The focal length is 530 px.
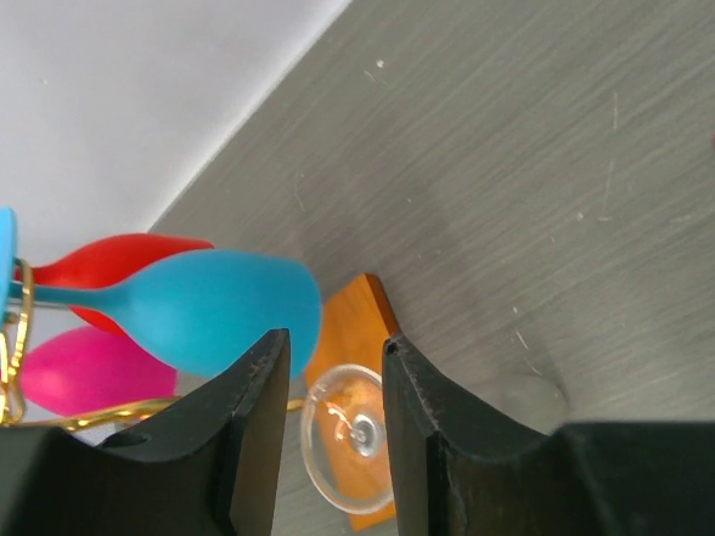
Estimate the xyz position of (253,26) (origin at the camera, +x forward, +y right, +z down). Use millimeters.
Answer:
(628, -125, -289)

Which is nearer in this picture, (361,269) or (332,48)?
(361,269)

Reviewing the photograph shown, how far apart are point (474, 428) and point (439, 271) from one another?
1.327 feet

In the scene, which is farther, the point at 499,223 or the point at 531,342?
the point at 499,223

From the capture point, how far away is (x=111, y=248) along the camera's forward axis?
352 millimetres

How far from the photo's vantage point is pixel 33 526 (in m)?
0.031

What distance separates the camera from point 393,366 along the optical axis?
0.376 feet

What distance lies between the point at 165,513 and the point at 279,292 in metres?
0.250

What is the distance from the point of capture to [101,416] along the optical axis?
310 millimetres

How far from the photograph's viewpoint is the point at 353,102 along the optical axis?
0.583 metres

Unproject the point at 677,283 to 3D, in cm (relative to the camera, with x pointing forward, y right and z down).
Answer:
(35.1, 21.2, 1.1)

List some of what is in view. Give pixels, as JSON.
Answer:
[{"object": "clear glass", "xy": [350, 436]}]

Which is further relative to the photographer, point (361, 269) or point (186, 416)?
point (361, 269)

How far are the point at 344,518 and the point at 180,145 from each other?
1.791 ft

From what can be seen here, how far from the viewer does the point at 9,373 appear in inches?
8.33

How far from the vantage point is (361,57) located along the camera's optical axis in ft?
1.910

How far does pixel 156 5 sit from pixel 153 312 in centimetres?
45.1

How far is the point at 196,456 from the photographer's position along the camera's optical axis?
0.194ft
